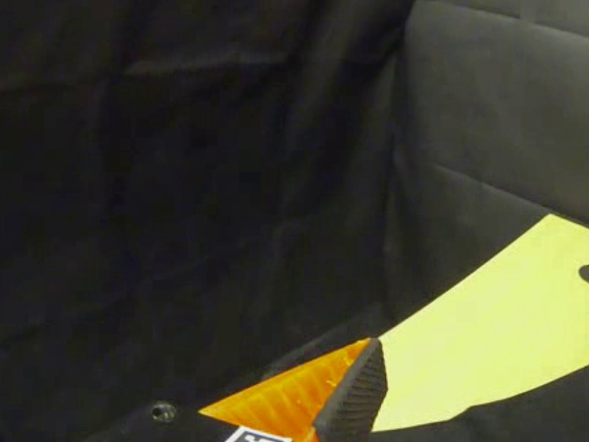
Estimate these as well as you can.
Query: Tell me how far into the scene the yellow tabletop at [527, 303] sits, measured from the camera. [mm] Reply in plain English.
Result: I'd say 439 mm.
Query: The yellow tabletop at [527, 303] is how far from point [572, 329]? [mm] Reply in plain English.
Result: Close to 65 mm.
Query: Are the camera and point [578, 100] separated by more than 200 mm? Answer yes or no.
Result: yes
Query: Compute the norm of the vector from point [546, 192] to point [543, 189]. [mm] Reply in plain English.
Result: Best guess: 8 mm.
